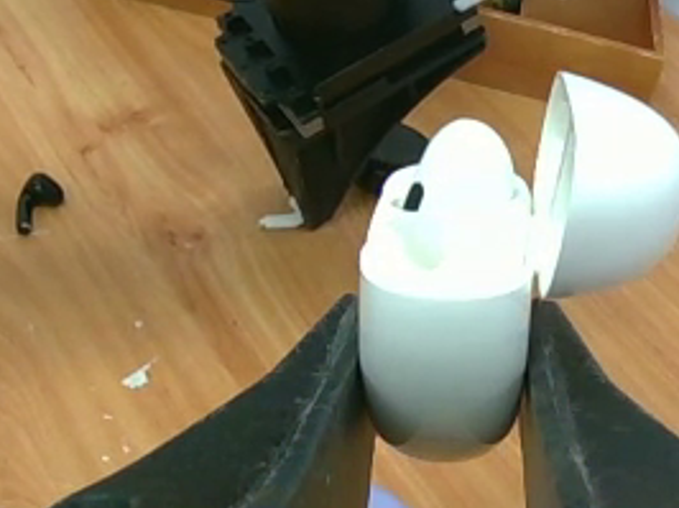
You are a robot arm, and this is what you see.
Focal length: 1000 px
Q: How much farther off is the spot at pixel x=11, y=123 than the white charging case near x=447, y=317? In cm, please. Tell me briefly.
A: 39.4 centimeters.
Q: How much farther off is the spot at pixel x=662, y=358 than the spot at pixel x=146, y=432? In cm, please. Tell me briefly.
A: 6.5 centimeters.
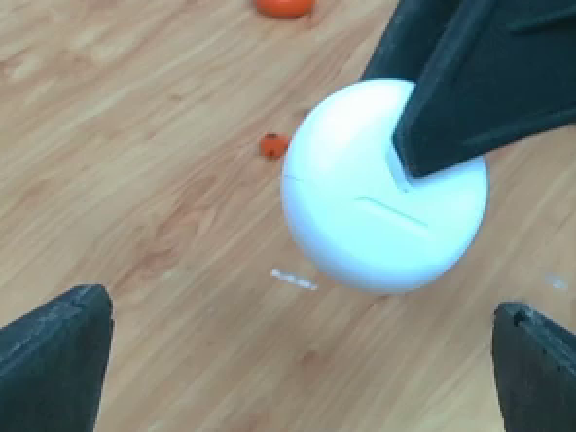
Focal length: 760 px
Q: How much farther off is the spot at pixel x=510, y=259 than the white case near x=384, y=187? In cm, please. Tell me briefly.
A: 26.0 centimeters.
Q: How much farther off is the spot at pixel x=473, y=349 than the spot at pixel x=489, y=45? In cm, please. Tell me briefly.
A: 22.4 centimeters.
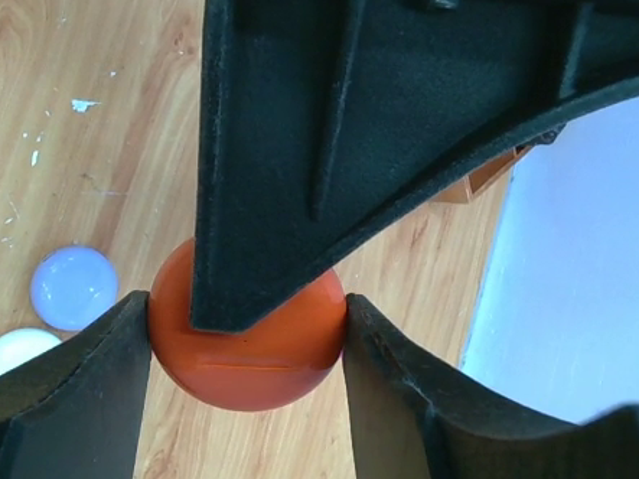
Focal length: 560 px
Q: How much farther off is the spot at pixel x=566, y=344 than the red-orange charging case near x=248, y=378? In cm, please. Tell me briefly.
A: 47.2 centimeters.
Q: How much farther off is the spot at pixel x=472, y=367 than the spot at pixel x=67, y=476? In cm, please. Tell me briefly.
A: 57.8 centimeters.
